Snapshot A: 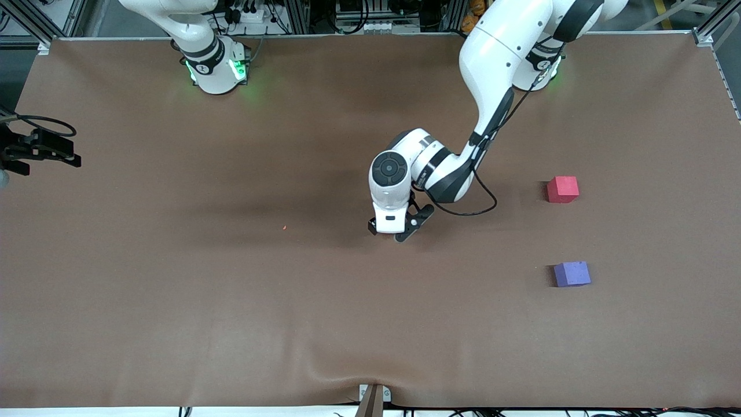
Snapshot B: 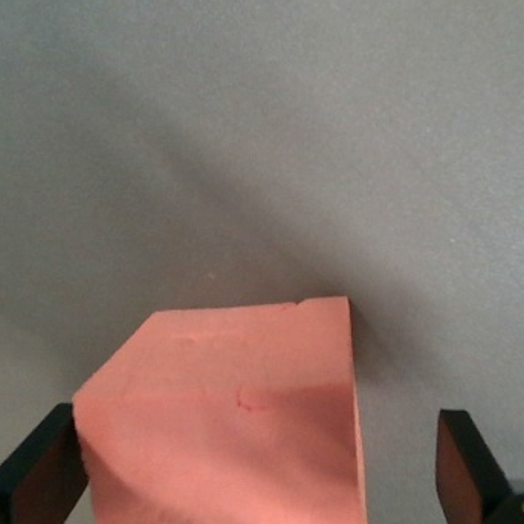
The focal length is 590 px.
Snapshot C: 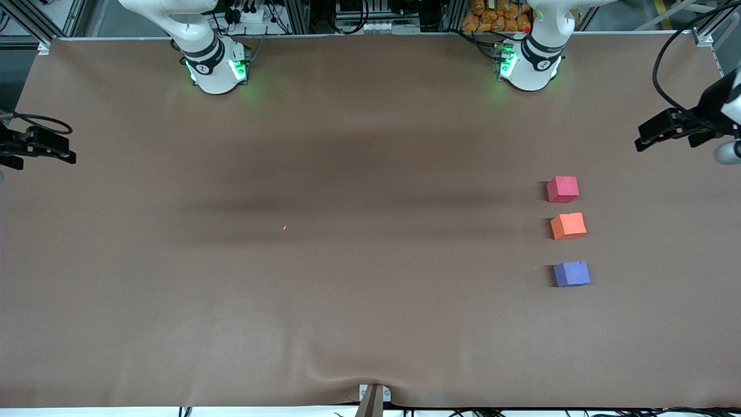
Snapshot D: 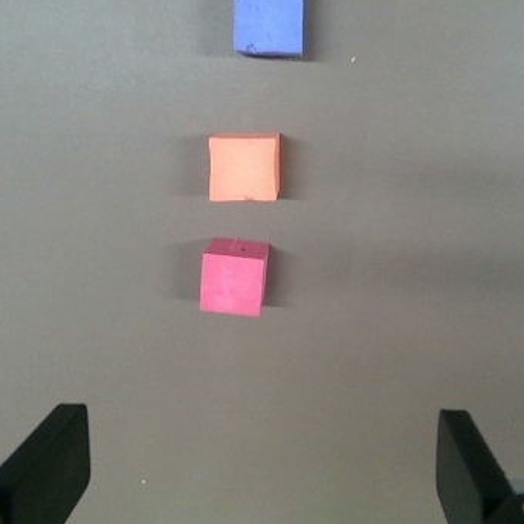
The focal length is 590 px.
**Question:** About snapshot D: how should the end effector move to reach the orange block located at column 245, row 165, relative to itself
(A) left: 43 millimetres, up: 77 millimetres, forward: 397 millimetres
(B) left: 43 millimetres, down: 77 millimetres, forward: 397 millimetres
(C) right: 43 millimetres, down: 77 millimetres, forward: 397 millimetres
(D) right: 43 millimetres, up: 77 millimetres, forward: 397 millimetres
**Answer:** A

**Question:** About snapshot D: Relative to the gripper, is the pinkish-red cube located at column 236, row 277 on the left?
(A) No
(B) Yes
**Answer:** B

